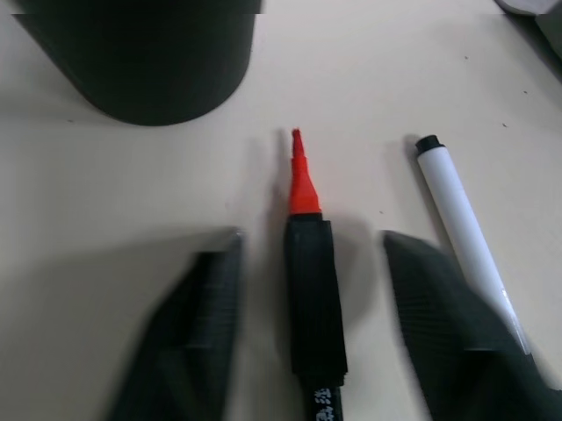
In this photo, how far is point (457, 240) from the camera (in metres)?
0.111

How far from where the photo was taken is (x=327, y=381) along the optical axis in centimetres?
8.8

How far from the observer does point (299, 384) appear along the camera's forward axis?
9.5 centimetres

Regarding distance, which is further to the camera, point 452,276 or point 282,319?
point 282,319

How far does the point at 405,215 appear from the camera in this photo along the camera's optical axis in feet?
0.386

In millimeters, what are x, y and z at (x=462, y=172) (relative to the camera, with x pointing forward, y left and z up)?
(124, -65, 14)

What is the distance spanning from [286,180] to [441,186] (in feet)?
0.167

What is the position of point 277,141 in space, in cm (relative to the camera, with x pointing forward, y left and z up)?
(12.0, 0.1, 2.4)

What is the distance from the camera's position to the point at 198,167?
0.372 feet

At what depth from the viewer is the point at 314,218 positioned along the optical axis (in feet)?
0.335

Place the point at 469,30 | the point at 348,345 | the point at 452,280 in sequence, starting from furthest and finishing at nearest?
the point at 469,30, the point at 348,345, the point at 452,280

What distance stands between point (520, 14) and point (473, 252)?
0.126 meters

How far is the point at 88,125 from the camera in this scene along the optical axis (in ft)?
0.371

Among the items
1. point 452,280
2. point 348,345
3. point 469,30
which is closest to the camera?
point 452,280

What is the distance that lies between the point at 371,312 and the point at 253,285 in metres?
0.037

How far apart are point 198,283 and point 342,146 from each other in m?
0.072

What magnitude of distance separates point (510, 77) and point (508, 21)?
0.109 ft

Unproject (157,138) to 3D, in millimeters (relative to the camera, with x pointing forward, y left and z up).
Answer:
(115, 42, 25)

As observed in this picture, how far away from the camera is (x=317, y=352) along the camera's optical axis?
0.295ft

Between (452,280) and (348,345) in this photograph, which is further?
(348,345)

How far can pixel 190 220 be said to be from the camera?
0.350 feet

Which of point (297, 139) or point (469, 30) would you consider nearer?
point (297, 139)
